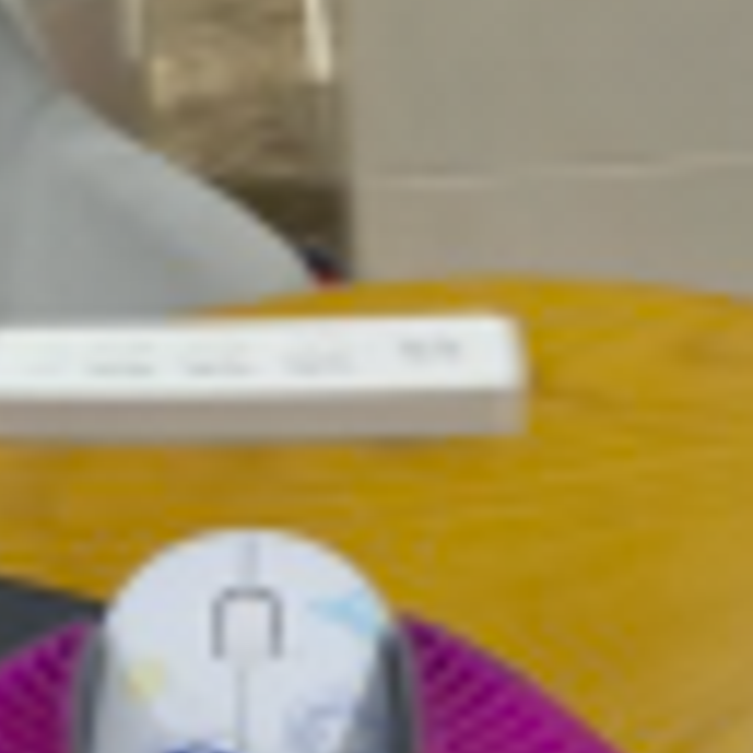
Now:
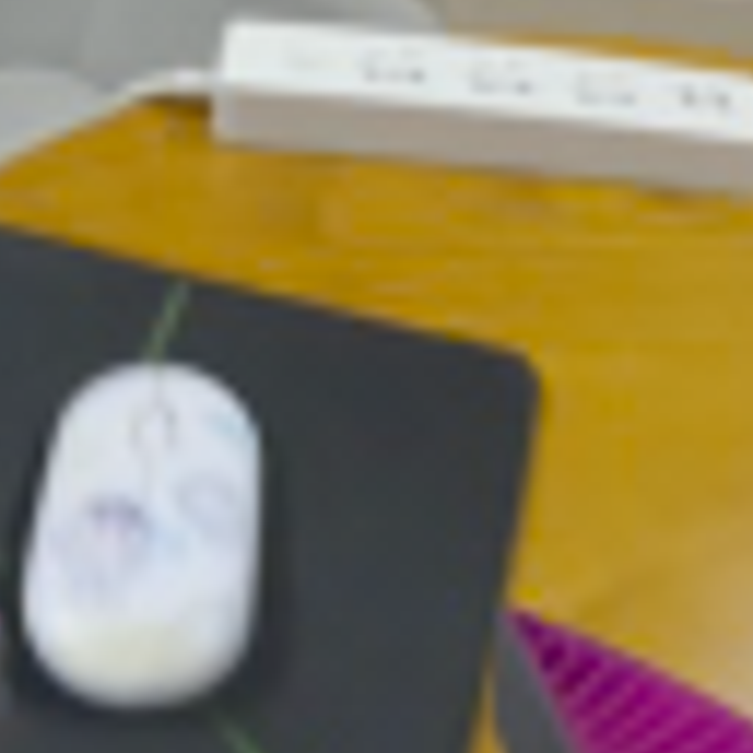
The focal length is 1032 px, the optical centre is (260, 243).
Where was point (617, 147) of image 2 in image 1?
[337, 408]
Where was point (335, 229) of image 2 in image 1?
[72, 513]
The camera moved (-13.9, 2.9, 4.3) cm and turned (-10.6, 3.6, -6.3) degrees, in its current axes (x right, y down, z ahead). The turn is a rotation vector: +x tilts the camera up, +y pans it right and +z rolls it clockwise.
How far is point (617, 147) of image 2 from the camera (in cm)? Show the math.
In image 1: (337, 408)
Lens distortion: too large to triangulate
Depth by eye ~ 38.9 cm
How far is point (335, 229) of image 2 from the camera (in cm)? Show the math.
In image 1: (72, 513)
Lens distortion: too large to triangulate
Depth by eye ~ 37.8 cm
